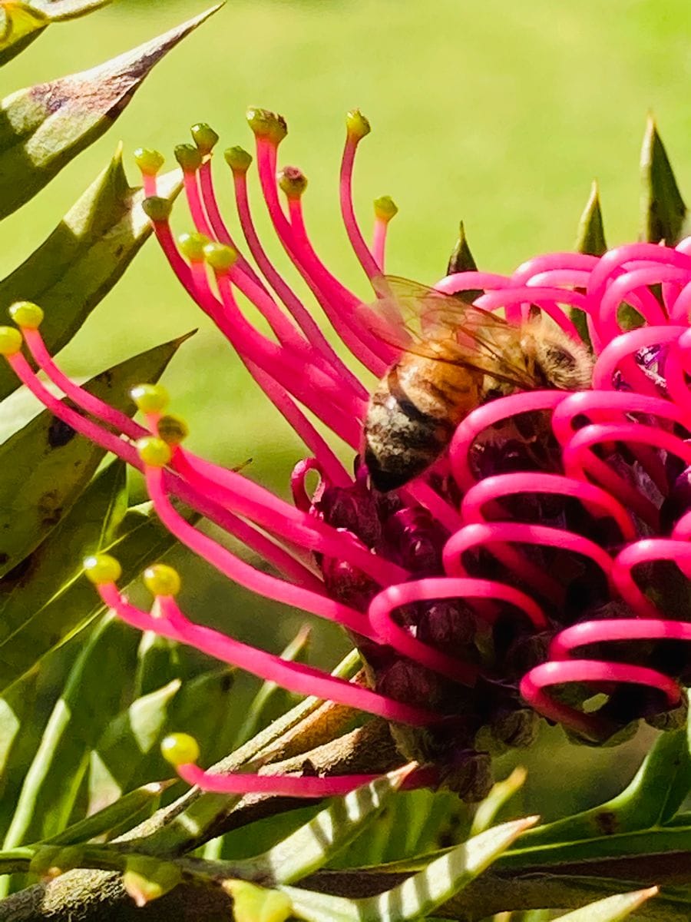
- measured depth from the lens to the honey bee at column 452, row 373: 11 centimetres.
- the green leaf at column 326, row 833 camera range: 9 centimetres.
